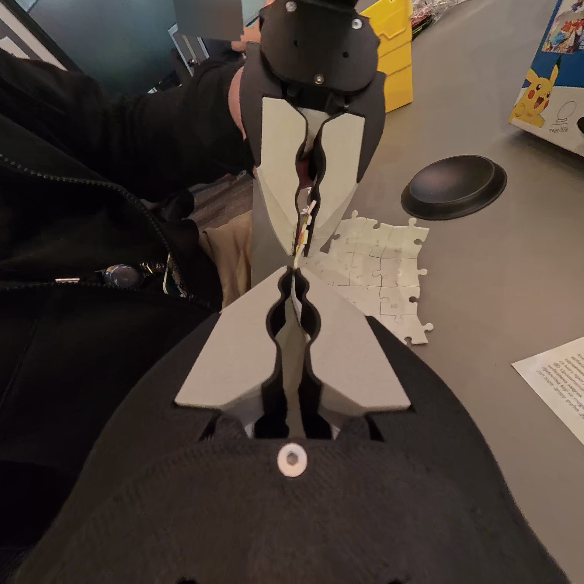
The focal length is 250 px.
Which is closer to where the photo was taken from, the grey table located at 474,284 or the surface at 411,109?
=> The grey table located at 474,284.
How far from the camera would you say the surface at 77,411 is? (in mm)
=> 183 mm.
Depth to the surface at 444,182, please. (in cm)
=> 24.7 cm.
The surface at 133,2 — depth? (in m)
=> 2.280 m.
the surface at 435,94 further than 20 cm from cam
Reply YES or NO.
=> YES.
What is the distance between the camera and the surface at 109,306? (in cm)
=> 20.8 cm.
